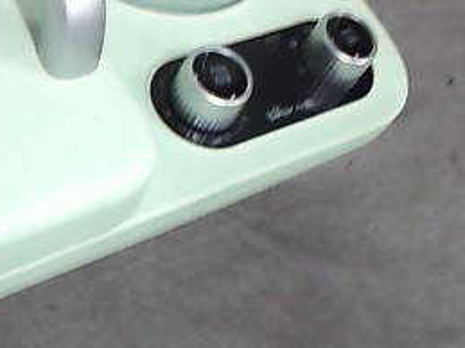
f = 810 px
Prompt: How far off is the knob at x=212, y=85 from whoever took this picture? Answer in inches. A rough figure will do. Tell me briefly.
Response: The knob at x=212, y=85 appears at a camera distance of 14 inches.

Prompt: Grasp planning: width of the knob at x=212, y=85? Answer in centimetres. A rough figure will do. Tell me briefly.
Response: To grasp the knob at x=212, y=85, the gripper must open about 3 centimetres.

